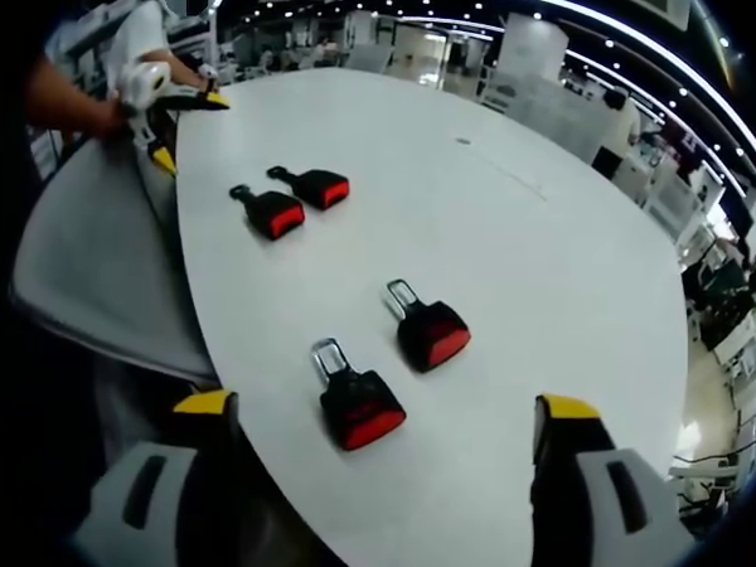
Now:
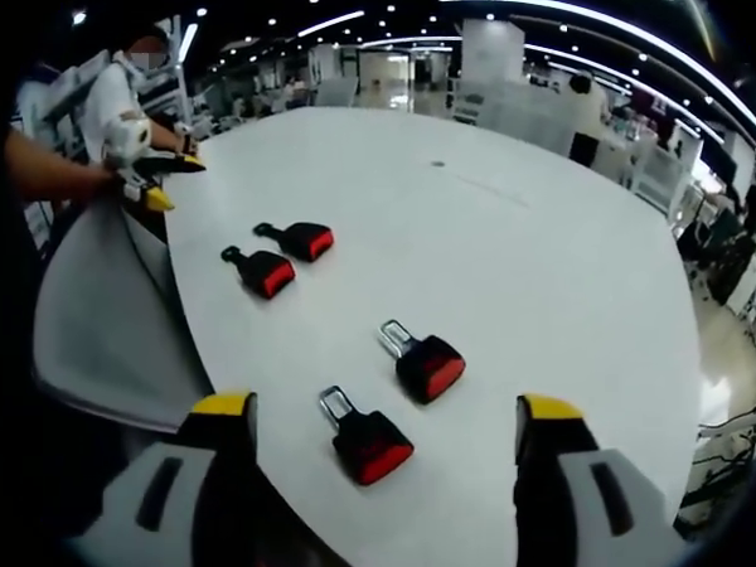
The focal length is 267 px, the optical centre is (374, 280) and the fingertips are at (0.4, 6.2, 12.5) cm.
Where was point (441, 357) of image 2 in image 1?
[447, 325]
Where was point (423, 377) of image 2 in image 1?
[426, 343]
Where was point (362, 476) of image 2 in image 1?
[346, 440]
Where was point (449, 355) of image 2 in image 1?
[455, 325]
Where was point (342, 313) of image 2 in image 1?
[348, 265]
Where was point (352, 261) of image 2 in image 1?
[363, 216]
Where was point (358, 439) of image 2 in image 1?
[348, 399]
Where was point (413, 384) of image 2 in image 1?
[414, 350]
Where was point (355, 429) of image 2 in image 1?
[347, 387]
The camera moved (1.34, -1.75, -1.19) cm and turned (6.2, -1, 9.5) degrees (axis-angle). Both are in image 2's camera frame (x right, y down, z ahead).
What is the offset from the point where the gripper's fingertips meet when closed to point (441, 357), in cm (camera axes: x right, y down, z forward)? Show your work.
Match in image 1: (447, 325)
Lens distortion: small
Without the rotation = (447, 325) rotated by (-6.2, 1, -9.5) degrees = (463, 342)
Parallax in x = 463 - 441 = 22 px
Pixels from centre = 463 - 374 = 89 px
Depth = (focal length * move right - pixels from centre * move ahead) / parallax = (267 * 1.34 - 89 * (-1.19)) / 22 = (357.78 - (-105.91)) / 22 = 463.69 / 22 = 21.1 cm
Right of the camera ~ 5.6 cm
Down from the camera ~ 6.4 cm
From the fingertips = (right, down, depth) - fingertips = (5.6, 6.4, 21.1) - (0.4, 6.2, 12.5) = (5.2, 0.2, 8.6) cm
Between the fingers? no
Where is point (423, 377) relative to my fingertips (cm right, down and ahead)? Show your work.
Match in image 1: (426, 343)
Lens distortion: small
Without the rotation = (426, 343) rotated by (-6.2, 1, -9.5) degrees = (445, 364)
Parallax in x = 445 - 423 = 22 px
Pixels from centre = 445 - 374 = 71 px
Depth = (focal length * move right - pixels from centre * move ahead) / parallax = (267 * 1.34 - 71 * (-1.19)) / 22 = (357.78 - (-84.49)) / 22 = 442.27 / 22 = 20.1 cm
Right of the camera ~ 3.9 cm
Down from the camera ~ 7.7 cm
From the fingertips = (right, down, depth) - fingertips = (3.9, 7.7, 20.1) - (0.4, 6.2, 12.5) = (3.5, 1.5, 7.6) cm
Between the fingers? no
